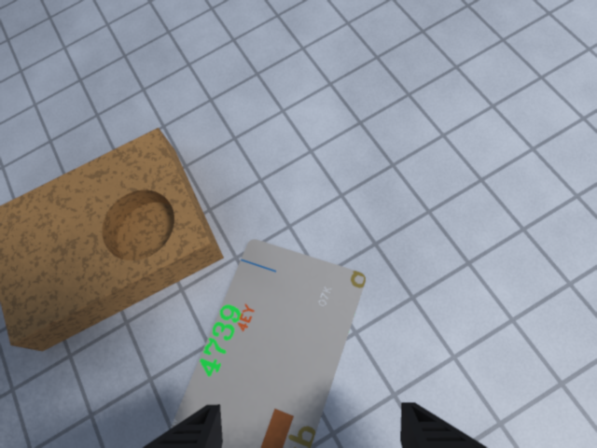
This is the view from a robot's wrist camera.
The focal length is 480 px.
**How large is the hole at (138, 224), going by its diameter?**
~32 millimetres

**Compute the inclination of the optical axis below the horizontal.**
~67°

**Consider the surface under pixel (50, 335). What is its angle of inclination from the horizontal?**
~90°

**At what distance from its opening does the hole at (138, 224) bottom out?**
~13 millimetres

